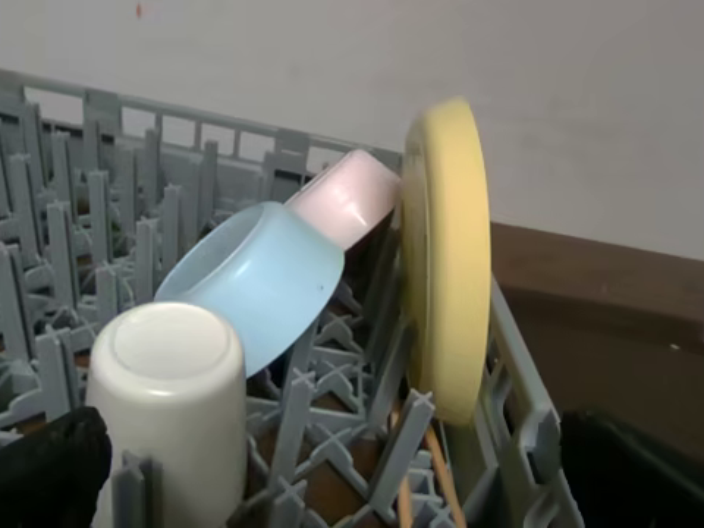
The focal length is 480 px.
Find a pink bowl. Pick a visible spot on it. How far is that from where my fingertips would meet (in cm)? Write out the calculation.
Where the fingertips would meet: at (325, 432), depth ≈ 9.5 cm
Pink bowl: at (348, 198), depth ≈ 34.0 cm
Ahead = object depth - fingertip depth = 34.0 - 9.5 = 24.5 cm
Right of the fingertips ≈ 1.4 cm
Down from the fingertips ≈ -8.0 cm
Straight-line distance = √(ahead² + right² + down²) = √(24.5² + 1.4² + (-8.0)²) = 25.8 cm
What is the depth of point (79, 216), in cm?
42.4
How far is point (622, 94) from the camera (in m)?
0.555
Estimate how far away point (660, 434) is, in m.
0.347
